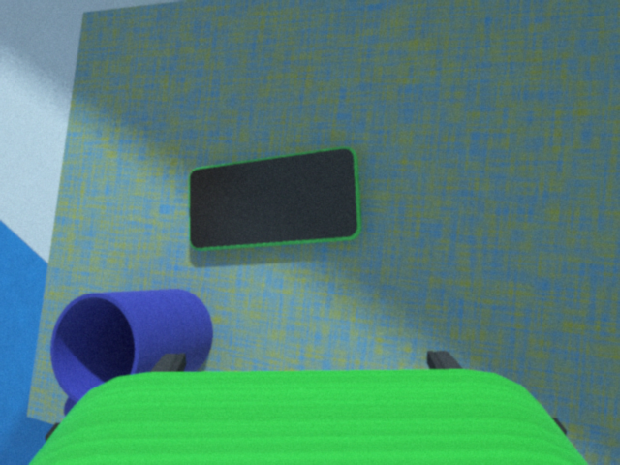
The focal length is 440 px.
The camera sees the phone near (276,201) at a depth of 341 millimetres.
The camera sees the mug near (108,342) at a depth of 344 millimetres.
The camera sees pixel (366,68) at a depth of 335 millimetres.
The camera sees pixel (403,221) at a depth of 315 millimetres.
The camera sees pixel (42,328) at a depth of 418 millimetres.
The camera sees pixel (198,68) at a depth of 386 millimetres.
